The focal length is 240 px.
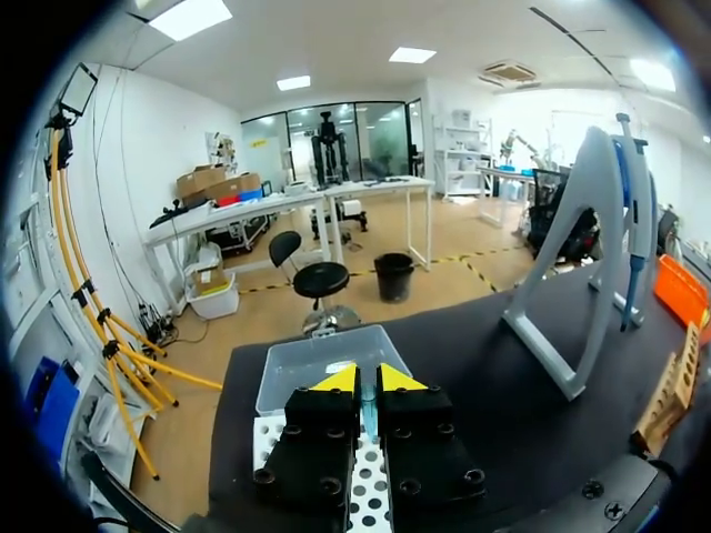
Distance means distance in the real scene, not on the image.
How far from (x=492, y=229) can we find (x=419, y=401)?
3.184 metres

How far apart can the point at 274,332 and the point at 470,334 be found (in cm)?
139.2

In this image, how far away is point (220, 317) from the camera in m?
1.586

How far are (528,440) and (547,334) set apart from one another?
16.9cm

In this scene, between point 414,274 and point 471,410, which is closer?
point 471,410

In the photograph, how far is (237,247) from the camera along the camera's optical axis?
257.5 cm

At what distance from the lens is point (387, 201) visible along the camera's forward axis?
4271mm

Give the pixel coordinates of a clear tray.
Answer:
(299, 361)

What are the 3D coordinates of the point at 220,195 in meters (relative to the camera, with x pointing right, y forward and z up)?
(-1.724, 2.266, 0.968)

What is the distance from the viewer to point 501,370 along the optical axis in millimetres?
230

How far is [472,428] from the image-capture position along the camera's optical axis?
177 millimetres

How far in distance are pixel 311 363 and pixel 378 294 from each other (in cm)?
149.3

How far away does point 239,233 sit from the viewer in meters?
2.533

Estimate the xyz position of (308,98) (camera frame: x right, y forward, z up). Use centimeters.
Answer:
(-134.5, 411.1, 411.6)

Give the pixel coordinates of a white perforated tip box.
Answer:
(371, 504)

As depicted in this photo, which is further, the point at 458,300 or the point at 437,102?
the point at 437,102

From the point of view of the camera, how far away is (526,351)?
0.244 meters

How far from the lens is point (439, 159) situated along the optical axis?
13.246ft

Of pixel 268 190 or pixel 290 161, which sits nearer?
pixel 268 190
